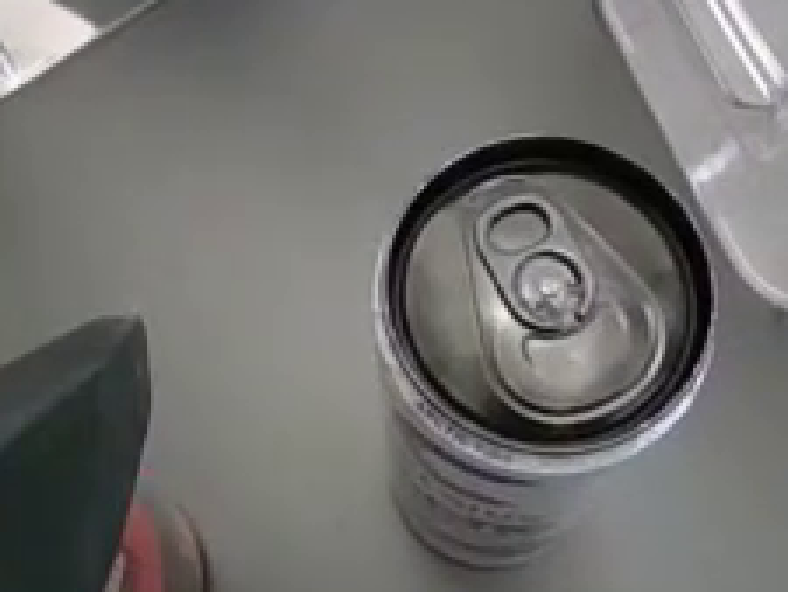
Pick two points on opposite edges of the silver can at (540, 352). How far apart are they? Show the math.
True size ~ 5.2 cm
Edges: (379, 352), (709, 352)
Size in the image = 709 - 379 = 330 px
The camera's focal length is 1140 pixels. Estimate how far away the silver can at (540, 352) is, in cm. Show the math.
Depth = focal length * true size / size in the image = 1140 * 5.2 / 330 = 18.0 cm
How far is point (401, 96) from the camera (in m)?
0.380
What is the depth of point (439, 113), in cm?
37.7
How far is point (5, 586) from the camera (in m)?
0.078
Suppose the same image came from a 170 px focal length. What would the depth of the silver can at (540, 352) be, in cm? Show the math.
Depth = focal length * true size / size in the image = 170 * 5.2 / 330 = 2.7 cm
